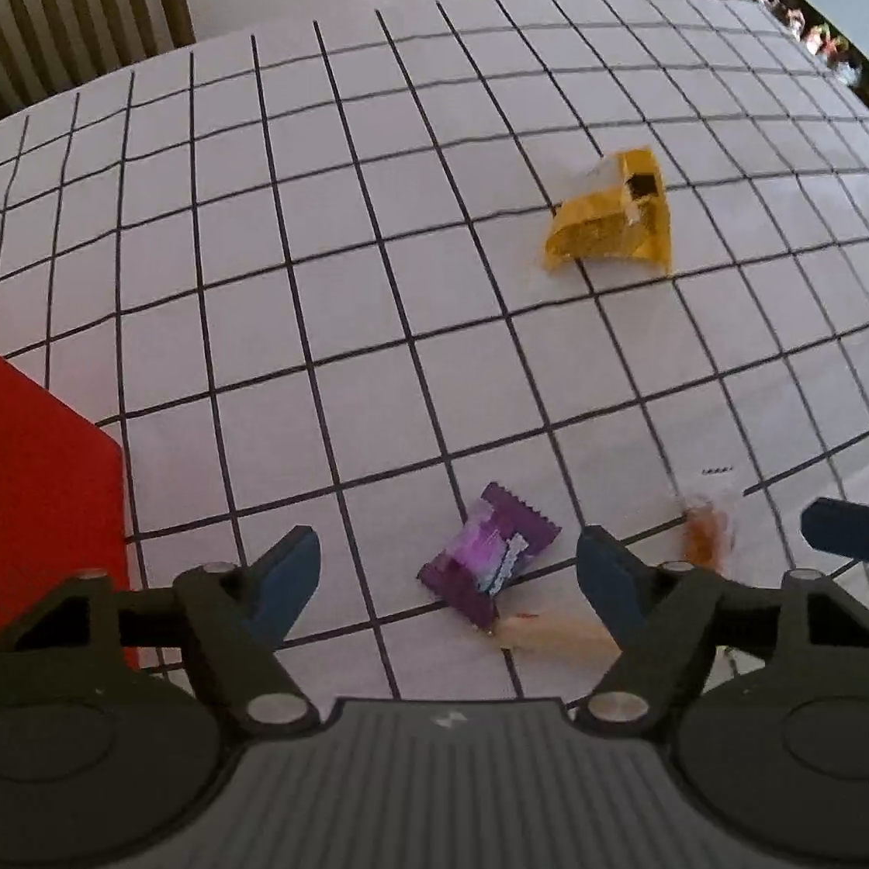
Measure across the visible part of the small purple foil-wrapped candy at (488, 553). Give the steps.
Physical span ≈ 4.1 cm
Edges: (451, 605), (525, 503)
Apparent span = √((525 − 451)² + (605 − 503)²) = 126 px
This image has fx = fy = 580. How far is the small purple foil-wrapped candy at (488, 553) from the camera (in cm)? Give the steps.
Depth = focal length × physical span ÷ apparent span = 580 × 4.1 ÷ 126 = 18.9 cm
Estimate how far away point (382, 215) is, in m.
0.229
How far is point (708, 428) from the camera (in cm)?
20.2
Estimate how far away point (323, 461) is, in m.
0.191
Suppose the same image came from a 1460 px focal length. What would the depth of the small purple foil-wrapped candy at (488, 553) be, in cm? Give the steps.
Depth = focal length × physical span ÷ apparent span = 1460 × 4.1 ÷ 126 = 47.5 cm
